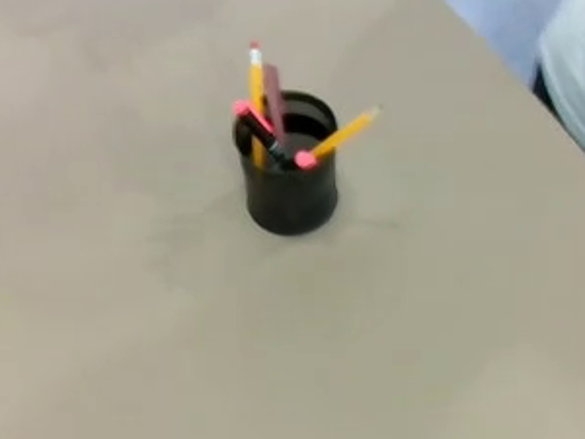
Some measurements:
The surface at (525, 159) lies at a distance from the surface at (369, 65) of about 18.8 centimeters.
Seen from the camera, of the surface at (525, 159) and the surface at (131, 34) the further one is the surface at (131, 34).
The surface at (509, 98) has a depth from the camera of 68.7 centimeters.
The camera is separated from the surface at (117, 80) by 73.1 centimeters.
The Euclidean distance from the surface at (117, 80) to the surface at (410, 256) measures 36.2 centimeters.
The camera is separated from the surface at (12, 168) by 68.2 centimeters.
The surface at (369, 65) sits deeper in the scene than the surface at (410, 256), by 11.8 centimeters.
The Euclidean distance from the surface at (131, 34) to the surface at (509, 98) measures 41.4 centimeters.
